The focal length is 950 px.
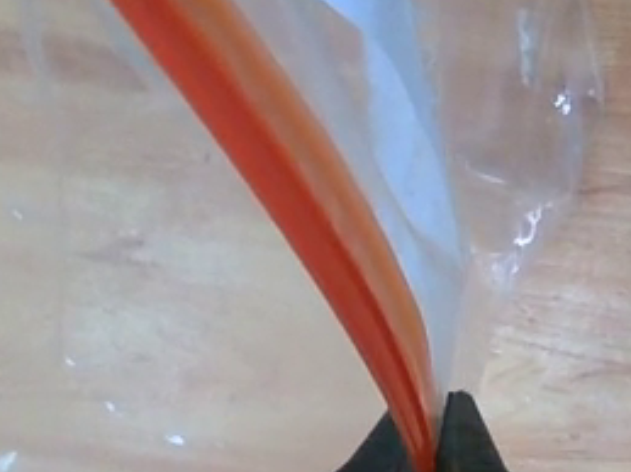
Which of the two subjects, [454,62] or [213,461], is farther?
[213,461]

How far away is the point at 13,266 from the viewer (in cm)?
35.3

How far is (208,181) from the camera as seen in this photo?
34.2 cm

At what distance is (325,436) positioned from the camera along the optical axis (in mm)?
344

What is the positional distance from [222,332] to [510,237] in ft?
0.352

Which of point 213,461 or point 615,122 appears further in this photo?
point 213,461

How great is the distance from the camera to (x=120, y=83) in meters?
0.343

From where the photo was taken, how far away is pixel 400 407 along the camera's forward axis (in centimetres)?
12.7

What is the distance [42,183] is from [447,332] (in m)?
0.149

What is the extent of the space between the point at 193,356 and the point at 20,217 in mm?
76

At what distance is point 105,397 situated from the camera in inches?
13.89

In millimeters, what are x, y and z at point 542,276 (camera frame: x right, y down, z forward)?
(80, 14, 329)

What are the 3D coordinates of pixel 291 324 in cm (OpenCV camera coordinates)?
(-0.8, 3.2, 34.2)

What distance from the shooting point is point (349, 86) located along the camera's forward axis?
1.087 ft

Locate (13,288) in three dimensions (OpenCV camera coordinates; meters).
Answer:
(-0.104, 0.019, 0.354)

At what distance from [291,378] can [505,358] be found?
77mm

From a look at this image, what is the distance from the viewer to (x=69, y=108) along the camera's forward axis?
0.346 m

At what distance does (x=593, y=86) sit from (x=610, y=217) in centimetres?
4.6

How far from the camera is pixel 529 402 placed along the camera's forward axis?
33.3cm

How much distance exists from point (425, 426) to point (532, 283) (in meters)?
0.217
